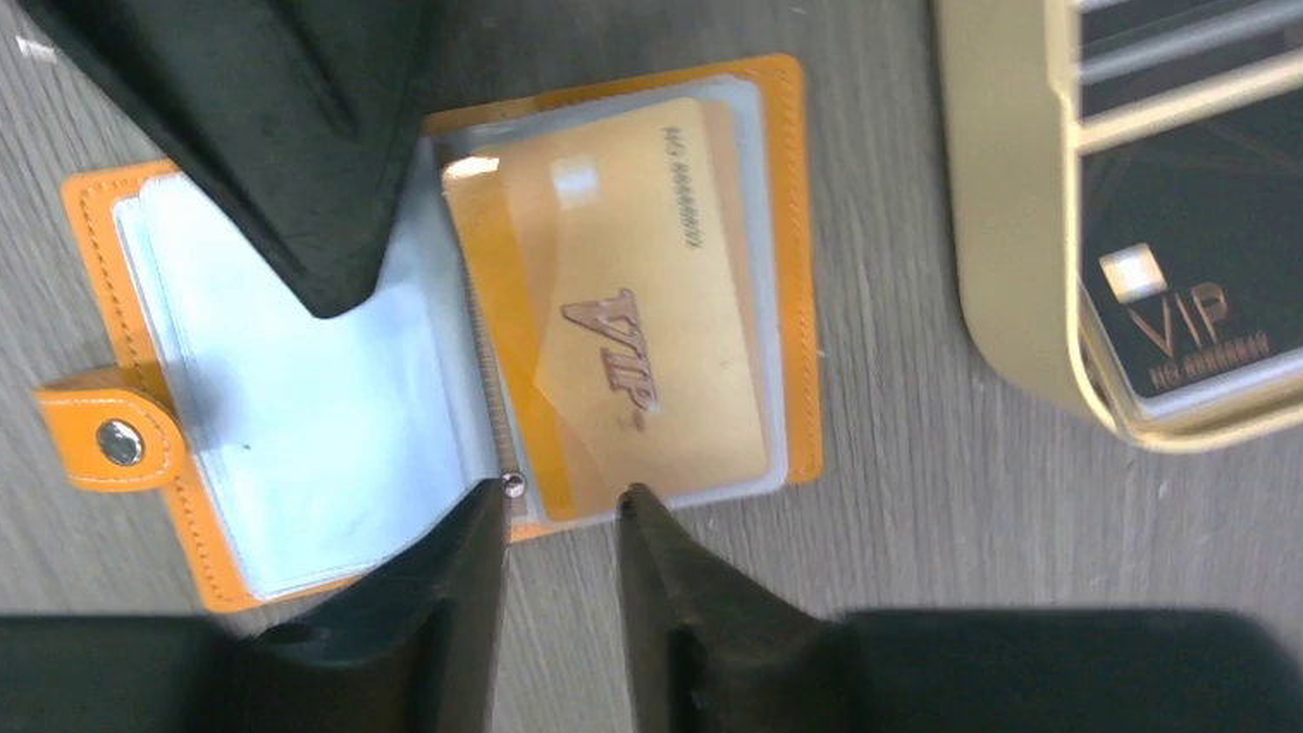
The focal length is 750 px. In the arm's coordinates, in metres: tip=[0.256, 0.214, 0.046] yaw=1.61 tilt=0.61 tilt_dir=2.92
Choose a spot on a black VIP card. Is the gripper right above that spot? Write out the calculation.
Black VIP card: at (1197, 193)
Spot straight below the gripper: (542, 462)
Offset right in the image ≈ 0.134 m
Offset up in the image ≈ 0.060 m
Image right, in the arm's axes = (cos(yaw), sin(yaw)) = (cos(1.61), sin(1.61)) = (-0.039, 0.999)
Image up, in the arm's axes = (-sin(yaw), cos(yaw)) = (-0.999, -0.039)
Move = offset right × image right + offset up × image up = 0.134 × (-0.039, 0.999) + 0.060 × (-0.999, -0.039) = (-0.065, 0.132) m
Target = tip + move = (0.256, 0.214) + (-0.065, 0.132) = (0.191, 0.346) m
Distance to move = √((-0.065)² + 0.132²) = 0.147 m
Lined up (within 0.02 m)? 0.147 ≥ 0.02, so no
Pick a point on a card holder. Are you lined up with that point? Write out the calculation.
Card holder: at (315, 429)
Spot straight below the gripper: (542, 462)
Offset right in the image ≈ -0.049 m
Offset up in the image ≈ 0.010 m
Image right, in the arm's axes = (cos(yaw), sin(yaw)) = (cos(1.61), sin(1.61)) = (-0.039, 0.999)
Image up, in the arm's axes = (-sin(yaw), cos(yaw)) = (-0.999, -0.039)
Move = offset right × image right + offset up × image up = -0.049 × (-0.039, 0.999) + 0.010 × (-0.999, -0.039) = (-0.008, -0.049) m
Target = tip + move = (0.256, 0.214) + (-0.008, -0.049) = (0.248, 0.165) m
Distance to move = √((-0.008)² + (-0.049)²) = 0.050 m
Lined up (within 0.02 m)? 0.050 ≥ 0.02, so no
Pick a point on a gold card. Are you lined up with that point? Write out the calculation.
Gold card: at (584, 205)
Spot straight below the gripper: (542, 462)
Offset right in the image ≈ 0.009 m
Offset up in the image ≈ 0.057 m
Image right, in the arm's axes = (cos(yaw), sin(yaw)) = (cos(1.61), sin(1.61)) = (-0.039, 0.999)
Image up, in the arm's axes = (-sin(yaw), cos(yaw)) = (-0.999, -0.039)
Move = offset right × image right + offset up × image up = 0.009 × (-0.039, 0.999) + 0.057 × (-0.999, -0.039) = (-0.057, 0.007) m
Target = tip + move = (0.256, 0.214) + (-0.057, 0.007) = (0.199, 0.221) m
Distance to move = √((-0.057)² + 0.007²) = 0.057 m
Lined up (within 0.02 m)? 0.057 ≥ 0.02, so no
